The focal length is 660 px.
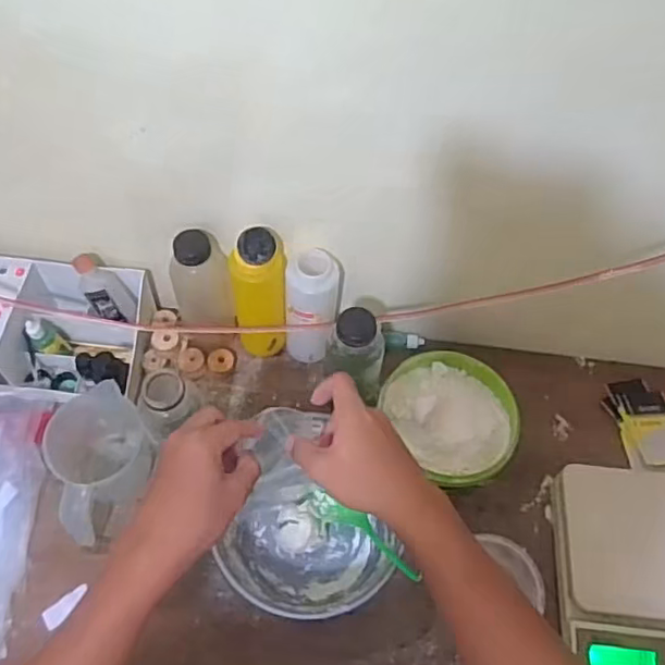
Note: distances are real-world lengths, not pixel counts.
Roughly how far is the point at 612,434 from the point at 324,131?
0.502 metres

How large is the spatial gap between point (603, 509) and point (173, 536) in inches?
18.64

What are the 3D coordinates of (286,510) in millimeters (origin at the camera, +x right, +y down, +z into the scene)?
(-51, 196, 733)

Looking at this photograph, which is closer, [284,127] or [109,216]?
[284,127]

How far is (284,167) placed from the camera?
64.9 centimetres

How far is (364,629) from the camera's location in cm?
68.4

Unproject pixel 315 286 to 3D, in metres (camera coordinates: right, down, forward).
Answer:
(-0.019, -0.050, 0.704)

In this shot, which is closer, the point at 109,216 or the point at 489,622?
the point at 489,622

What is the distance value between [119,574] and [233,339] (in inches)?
18.20

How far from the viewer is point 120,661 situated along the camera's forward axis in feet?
1.325

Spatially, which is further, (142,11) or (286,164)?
(286,164)

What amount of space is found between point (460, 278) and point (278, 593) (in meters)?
0.404

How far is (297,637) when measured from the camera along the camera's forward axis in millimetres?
688

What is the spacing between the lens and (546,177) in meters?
0.657

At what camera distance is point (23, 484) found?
0.733 meters

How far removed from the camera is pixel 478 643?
0.411 metres

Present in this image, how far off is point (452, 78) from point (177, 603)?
577mm

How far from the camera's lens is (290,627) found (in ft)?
2.268

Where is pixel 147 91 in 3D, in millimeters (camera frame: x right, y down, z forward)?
(-171, -222, 594)

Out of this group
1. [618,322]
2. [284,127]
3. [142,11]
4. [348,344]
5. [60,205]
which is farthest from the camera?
[618,322]

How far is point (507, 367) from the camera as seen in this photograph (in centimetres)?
84.8

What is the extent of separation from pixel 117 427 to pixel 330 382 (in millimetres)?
359

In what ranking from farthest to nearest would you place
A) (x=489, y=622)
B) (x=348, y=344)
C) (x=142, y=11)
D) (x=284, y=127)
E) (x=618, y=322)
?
(x=618, y=322), (x=348, y=344), (x=284, y=127), (x=142, y=11), (x=489, y=622)
